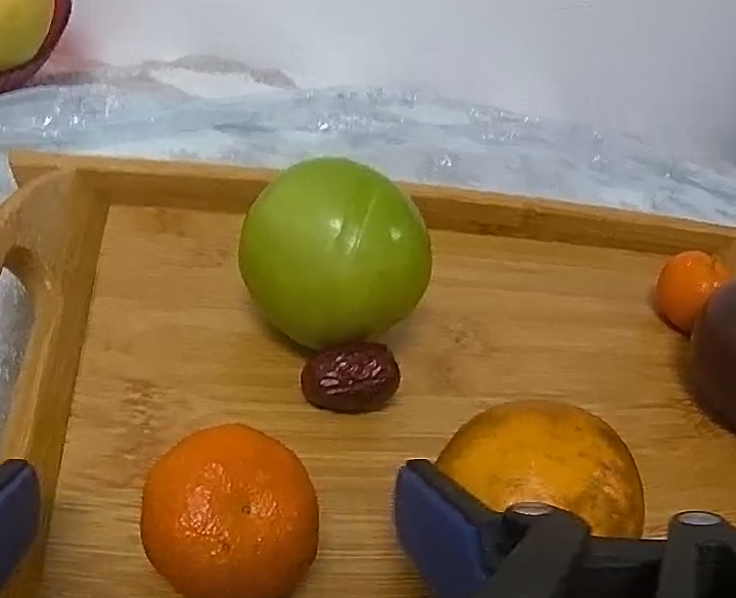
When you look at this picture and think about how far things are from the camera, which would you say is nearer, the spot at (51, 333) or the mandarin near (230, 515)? The mandarin near (230, 515).
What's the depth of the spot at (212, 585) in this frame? About 15.3 cm.
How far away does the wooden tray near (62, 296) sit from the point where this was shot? About 23.2 cm.
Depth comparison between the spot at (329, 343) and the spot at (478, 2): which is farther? The spot at (478, 2).
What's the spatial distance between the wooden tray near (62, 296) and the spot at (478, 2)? About 52.4 cm.
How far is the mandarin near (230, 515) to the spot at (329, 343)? About 8.7 cm.
